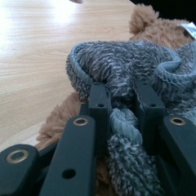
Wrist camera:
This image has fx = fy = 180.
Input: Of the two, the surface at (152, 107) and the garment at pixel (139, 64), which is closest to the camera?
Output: surface at (152, 107)
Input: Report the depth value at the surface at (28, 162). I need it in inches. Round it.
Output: 2
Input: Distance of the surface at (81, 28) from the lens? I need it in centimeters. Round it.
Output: 36
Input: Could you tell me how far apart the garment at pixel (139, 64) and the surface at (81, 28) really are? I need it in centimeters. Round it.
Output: 27
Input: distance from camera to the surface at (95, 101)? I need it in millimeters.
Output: 89
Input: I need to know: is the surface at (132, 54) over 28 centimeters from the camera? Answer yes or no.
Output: No
